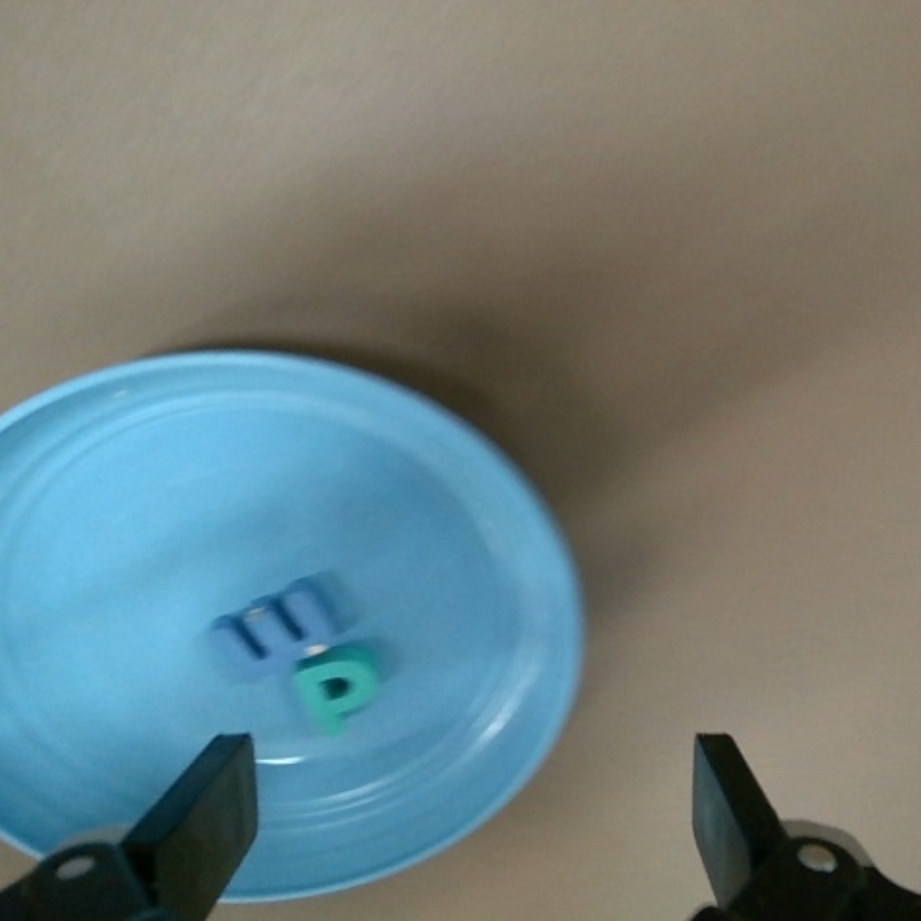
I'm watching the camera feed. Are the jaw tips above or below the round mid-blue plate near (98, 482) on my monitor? below
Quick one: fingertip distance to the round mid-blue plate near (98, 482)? ~13.3 cm
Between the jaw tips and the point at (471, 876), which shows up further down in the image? the point at (471, 876)
